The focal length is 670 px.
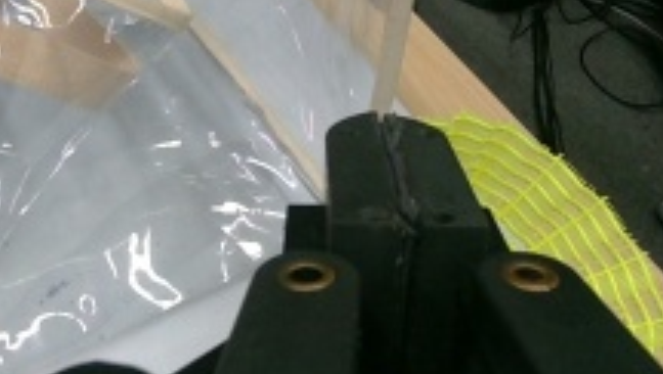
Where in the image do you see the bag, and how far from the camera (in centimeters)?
(59, 145), 37.1 centimeters

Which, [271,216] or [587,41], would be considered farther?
[587,41]

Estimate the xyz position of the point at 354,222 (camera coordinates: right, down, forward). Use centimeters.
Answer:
(0.3, 0.4, 8.5)

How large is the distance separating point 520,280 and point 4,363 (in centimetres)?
28.9

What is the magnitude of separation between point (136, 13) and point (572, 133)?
1.286 m

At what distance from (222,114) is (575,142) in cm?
117.5

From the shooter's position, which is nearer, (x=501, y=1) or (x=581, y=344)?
(x=581, y=344)

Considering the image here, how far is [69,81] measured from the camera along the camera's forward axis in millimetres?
299

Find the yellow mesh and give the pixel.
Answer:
(560,209)

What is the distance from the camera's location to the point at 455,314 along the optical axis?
85 millimetres

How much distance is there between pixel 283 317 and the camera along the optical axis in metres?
0.069

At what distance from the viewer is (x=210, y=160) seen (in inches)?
15.49

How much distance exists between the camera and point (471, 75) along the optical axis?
52.6 centimetres

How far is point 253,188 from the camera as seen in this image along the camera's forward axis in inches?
15.32

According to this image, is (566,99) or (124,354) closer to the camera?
(124,354)

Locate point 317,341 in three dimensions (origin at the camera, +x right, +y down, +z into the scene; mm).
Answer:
(-1, 15, 65)

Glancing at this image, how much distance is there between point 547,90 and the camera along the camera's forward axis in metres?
1.504

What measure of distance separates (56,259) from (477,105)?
1.041 feet

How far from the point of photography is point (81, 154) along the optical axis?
37.3cm
